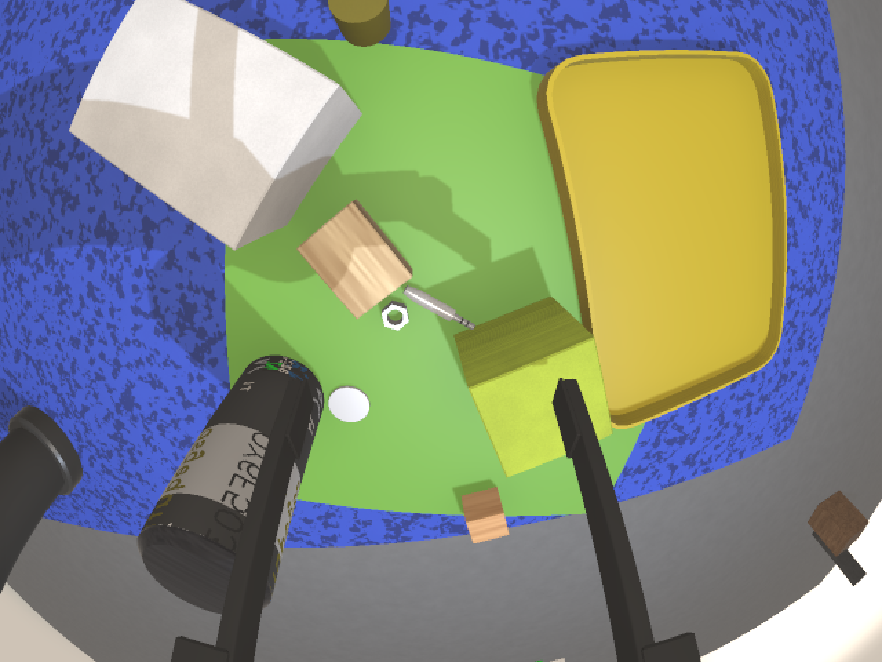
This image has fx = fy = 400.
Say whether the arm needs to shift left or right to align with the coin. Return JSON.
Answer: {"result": "left"}
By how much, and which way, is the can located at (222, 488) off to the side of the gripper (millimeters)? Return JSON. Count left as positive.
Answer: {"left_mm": 73}
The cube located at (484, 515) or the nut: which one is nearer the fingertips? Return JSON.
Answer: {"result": "nut"}
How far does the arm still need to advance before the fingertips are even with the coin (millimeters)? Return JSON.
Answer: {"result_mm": 54}
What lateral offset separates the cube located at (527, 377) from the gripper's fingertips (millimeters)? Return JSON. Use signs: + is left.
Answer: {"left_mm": -40}
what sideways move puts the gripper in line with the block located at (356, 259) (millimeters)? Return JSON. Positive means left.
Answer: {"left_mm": 35}
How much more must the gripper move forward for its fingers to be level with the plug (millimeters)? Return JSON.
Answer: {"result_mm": 67}
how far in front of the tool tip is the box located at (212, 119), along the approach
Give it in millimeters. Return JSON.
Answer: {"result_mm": 27}
